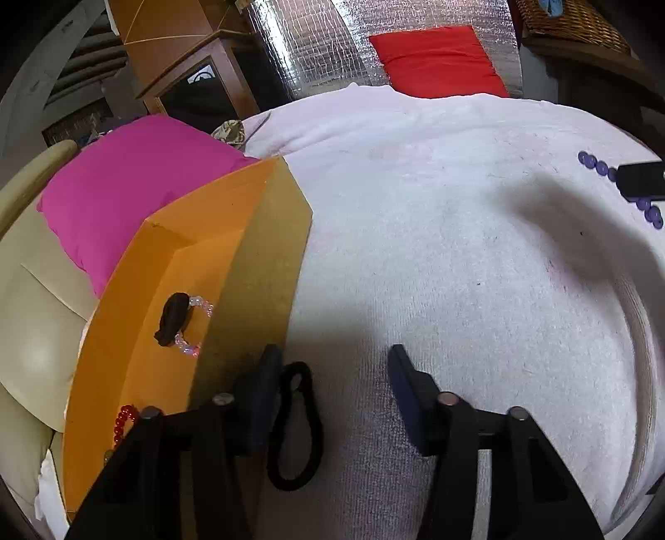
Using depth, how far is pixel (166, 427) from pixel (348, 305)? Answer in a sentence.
The estimated distance from pixel (348, 305) to pixel (166, 427) is 0.116 metres.
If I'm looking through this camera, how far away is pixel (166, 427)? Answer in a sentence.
Relative to the camera, pixel (166, 427) sits at a depth of 0.063 metres.
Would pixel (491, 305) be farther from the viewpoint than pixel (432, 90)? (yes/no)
no
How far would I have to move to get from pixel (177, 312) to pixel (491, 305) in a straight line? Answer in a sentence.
In the real scene, pixel (177, 312) and pixel (491, 305) are separated by 0.216 metres, point to point.
